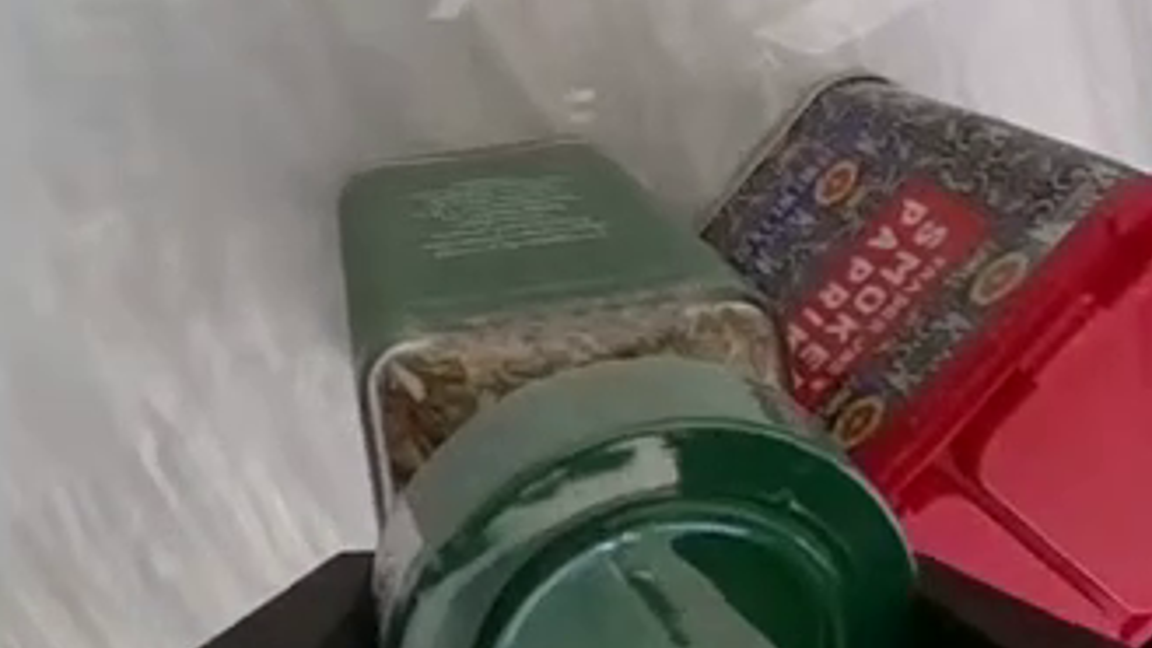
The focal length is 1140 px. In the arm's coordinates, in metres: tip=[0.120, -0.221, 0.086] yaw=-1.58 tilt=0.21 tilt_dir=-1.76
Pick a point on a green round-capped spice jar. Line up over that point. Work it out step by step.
Green round-capped spice jar: pixel (642, 562)
Where the gripper would land: (636, 604)
Gap right in the image ≈ -0.005 m
Gap up in the image ≈ 0.014 m
Image right, in the arm's axes = (cos(yaw), sin(yaw)) = (cos(-1.58), sin(-1.58)) = (-0.009, -1.000)
Image up, in the arm's axes = (-sin(yaw), cos(yaw)) = (1.000, -0.009)
Move = gap right × image right + gap up × image up = -0.005 × (-0.009, -1.000) + 0.014 × (1.000, -0.009) = (0.014, 0.005) m
Target = tip + move = (0.120, -0.221) + (0.014, 0.005) = (0.134, -0.216) m
Distance to move = √(0.014² + 0.005²) = 0.015 m
Lined up before the move (within 0.02 m)? 0.015 < 0.02, so yes
